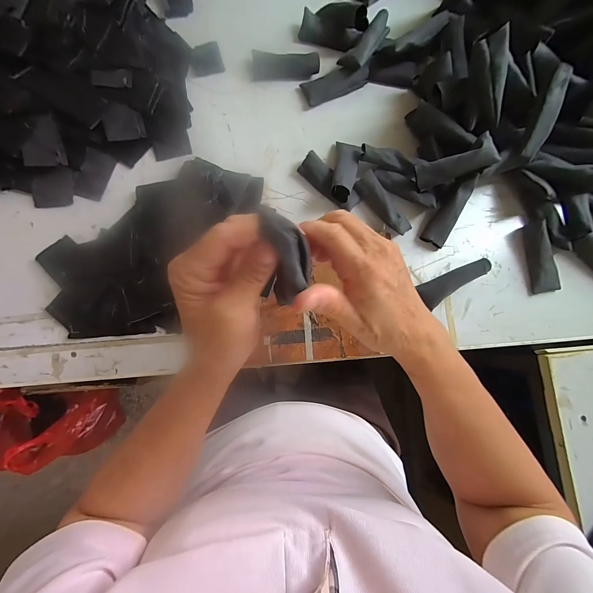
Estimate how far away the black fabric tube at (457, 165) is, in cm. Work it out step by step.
Edge pixels: (416, 181), (495, 147)
Physical span ≈ 11.9 cm
Apparent span = √((495 − 416)² + (181 − 147)²) = 86 px
Focal length ≈ 270 px
Distance from the camera = focal length × physical span ÷ apparent span = 270 × 11.9 ÷ 86 = 37.4 cm
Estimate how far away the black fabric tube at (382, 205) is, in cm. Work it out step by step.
Edge pixels: (361, 175), (403, 235)
Physical span ≈ 10.8 cm
Apparent span = √((403 − 361)² + (235 − 175)²) = 73 px
Distance from the camera = focal length × physical span ÷ apparent span = 270 × 10.8 ÷ 73 = 39.9 cm
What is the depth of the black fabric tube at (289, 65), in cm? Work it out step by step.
Edge pixels: (251, 65), (319, 67)
Physical span ≈ 11.0 cm
Apparent span = √((319 − 251)² + (67 − 65)²) = 68 px
Distance from the camera = focal length × physical span ÷ apparent span = 270 × 11.0 ÷ 68 = 43.7 cm
